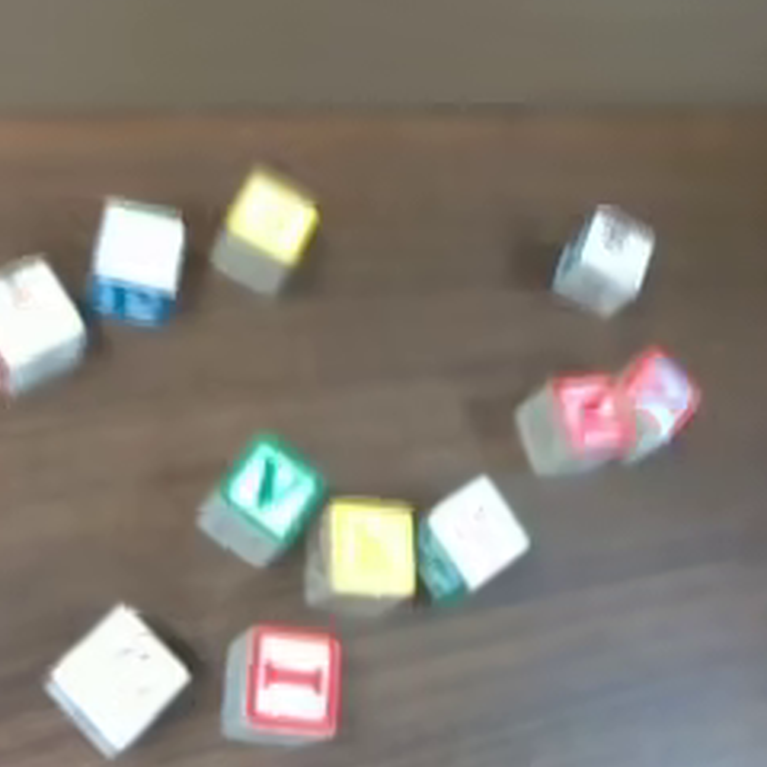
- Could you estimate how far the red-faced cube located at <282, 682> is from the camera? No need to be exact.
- The distance from the camera to the red-faced cube located at <282, 682> is 0.33 metres.
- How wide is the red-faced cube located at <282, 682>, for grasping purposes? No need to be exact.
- In reality, the red-faced cube located at <282, 682> is 0.04 metres wide.
